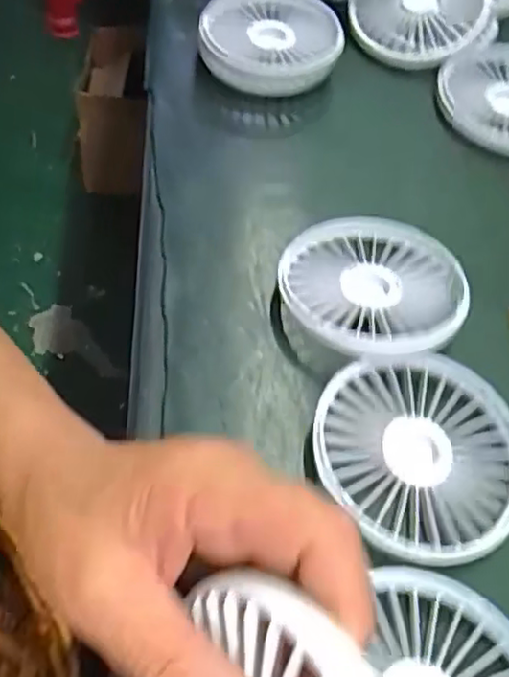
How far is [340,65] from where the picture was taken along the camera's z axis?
0.42 metres

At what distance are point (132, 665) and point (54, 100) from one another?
127.8cm

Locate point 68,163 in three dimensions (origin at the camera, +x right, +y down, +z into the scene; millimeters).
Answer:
(-367, -347, 1229)

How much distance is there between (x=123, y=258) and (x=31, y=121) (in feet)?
1.16

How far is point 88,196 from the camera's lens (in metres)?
1.22

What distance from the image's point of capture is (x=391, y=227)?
13.75 inches

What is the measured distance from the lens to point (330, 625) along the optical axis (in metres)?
0.16

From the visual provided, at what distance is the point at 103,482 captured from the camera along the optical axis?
19.2 cm

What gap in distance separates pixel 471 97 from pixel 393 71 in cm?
5.4

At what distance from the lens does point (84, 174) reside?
1.20 metres

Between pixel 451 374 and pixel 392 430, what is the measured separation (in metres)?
0.04

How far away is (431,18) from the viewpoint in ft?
1.41

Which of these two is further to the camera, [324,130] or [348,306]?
[324,130]

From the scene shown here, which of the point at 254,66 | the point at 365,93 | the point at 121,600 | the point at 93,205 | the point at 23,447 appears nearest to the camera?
the point at 121,600

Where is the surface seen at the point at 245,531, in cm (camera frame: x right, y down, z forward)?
(-0.3, 5.0, 17.3)

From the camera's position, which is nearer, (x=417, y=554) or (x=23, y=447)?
(x=23, y=447)

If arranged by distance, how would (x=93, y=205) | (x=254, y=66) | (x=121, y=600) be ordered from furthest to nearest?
(x=93, y=205) > (x=254, y=66) > (x=121, y=600)

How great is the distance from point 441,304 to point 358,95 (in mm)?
187

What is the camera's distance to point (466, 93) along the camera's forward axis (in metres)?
0.42

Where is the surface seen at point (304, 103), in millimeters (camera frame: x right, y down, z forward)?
(31, -151, 410)

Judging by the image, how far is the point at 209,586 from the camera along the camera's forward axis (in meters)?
0.19

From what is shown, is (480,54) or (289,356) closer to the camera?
(289,356)

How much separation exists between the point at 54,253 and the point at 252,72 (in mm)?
861
